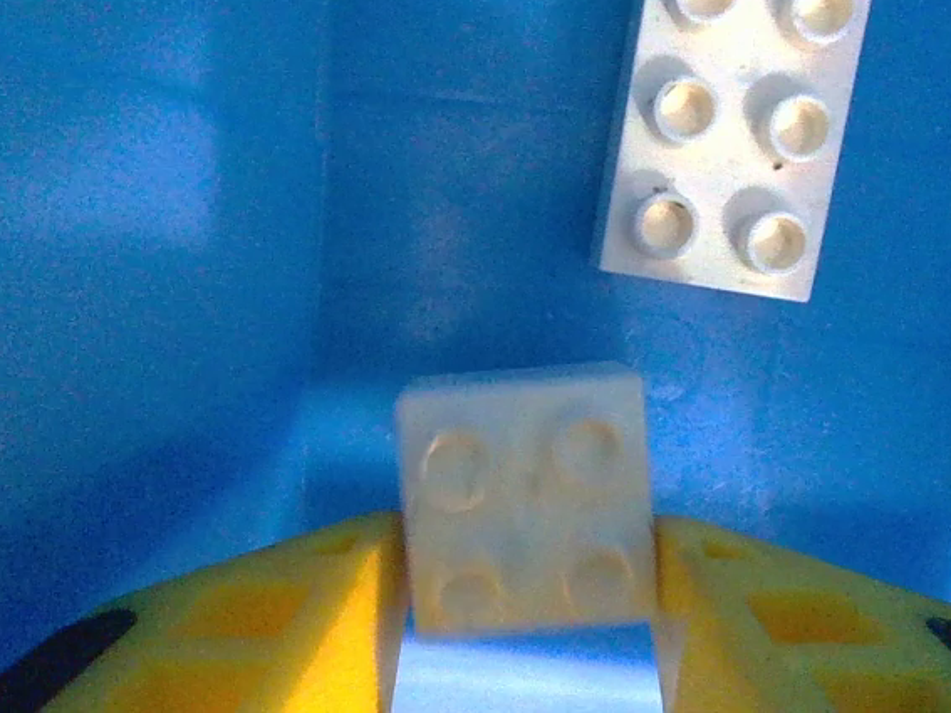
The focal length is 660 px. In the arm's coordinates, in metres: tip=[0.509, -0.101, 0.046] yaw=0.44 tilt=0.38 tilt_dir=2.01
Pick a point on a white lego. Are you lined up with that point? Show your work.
White lego: pixel (753, 9)
Going straight down, the gripper lands at: (525, 549)
Gap right in the image: about 0.031 m
Gap up in the image: about 0.076 m
Image right, in the arm's axes = (cos(yaw), sin(yaw)) = (cos(0.44), sin(0.44)) = (0.905, 0.426)
Image up, in the arm's axes = (-sin(yaw), cos(yaw)) = (-0.426, 0.905)
Move = gap right * image right + gap up * image up = 0.031 * (0.905, 0.426) + 0.076 * (-0.426, 0.905) = (-0.004, 0.082) m
Goal = tip + move = (0.509, -0.101) + (-0.004, 0.082) = (0.505, -0.019) m
Distance to move = sqrt((-0.004)^2 + 0.082^2) = 0.082 m
Lined up (within 0.02 m)? 0.082 >= 0.02, so no
